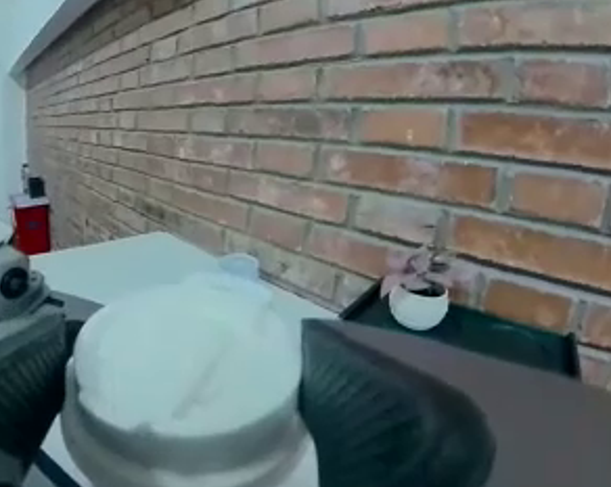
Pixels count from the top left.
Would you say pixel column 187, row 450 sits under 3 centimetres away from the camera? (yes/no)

No

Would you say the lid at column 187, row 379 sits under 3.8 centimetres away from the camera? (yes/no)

No

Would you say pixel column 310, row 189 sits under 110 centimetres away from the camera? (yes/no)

Yes

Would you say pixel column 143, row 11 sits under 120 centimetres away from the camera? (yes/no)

Yes

